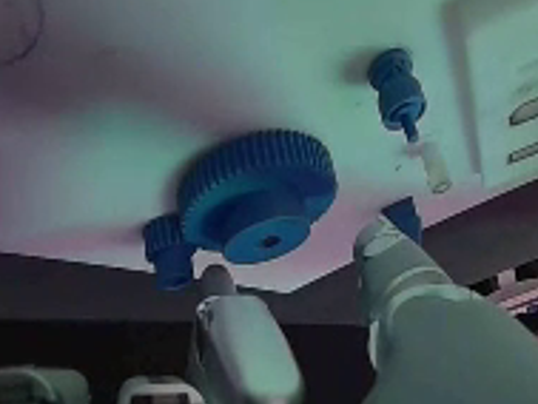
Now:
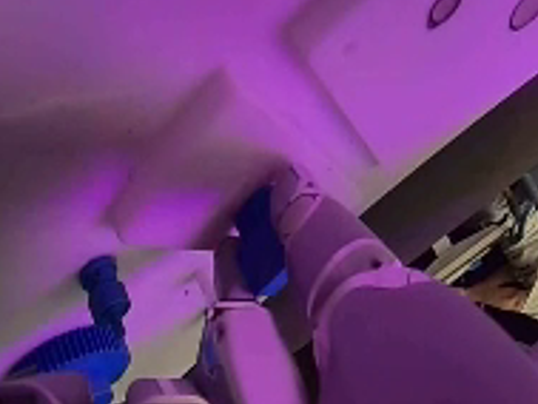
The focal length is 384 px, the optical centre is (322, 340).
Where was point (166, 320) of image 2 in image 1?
[358, 194]
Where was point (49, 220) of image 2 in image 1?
out of view
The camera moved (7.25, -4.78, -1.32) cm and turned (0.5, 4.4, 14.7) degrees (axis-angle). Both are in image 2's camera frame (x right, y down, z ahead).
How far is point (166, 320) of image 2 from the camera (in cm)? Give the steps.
Match in image 1: (358, 194)
Lens distortion: too large to triangulate
Depth by eye ~ 19.6 cm
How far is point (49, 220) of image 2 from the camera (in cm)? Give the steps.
Match in image 1: out of view, so can't triangulate
Depth by eye ~ 8.4 cm
